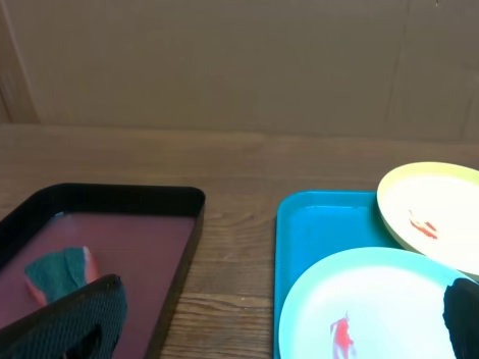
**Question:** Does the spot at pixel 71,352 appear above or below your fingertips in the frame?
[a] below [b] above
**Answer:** a

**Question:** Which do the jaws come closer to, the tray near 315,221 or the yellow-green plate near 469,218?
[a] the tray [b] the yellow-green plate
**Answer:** a

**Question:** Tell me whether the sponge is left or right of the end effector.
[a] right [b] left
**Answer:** b

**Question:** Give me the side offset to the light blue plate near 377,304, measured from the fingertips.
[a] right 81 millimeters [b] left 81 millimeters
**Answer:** a

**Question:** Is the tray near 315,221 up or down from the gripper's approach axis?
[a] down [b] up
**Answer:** a

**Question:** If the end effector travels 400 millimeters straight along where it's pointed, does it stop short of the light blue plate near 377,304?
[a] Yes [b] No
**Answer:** b

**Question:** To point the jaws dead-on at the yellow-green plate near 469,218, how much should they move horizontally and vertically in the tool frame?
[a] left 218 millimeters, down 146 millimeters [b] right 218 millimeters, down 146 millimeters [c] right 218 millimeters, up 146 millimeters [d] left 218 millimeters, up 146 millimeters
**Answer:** b

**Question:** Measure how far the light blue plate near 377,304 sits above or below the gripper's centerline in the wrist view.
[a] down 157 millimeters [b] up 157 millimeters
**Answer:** a

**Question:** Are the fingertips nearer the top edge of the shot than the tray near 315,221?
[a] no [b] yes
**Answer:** a

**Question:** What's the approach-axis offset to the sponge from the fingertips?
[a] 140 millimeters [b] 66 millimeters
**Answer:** a

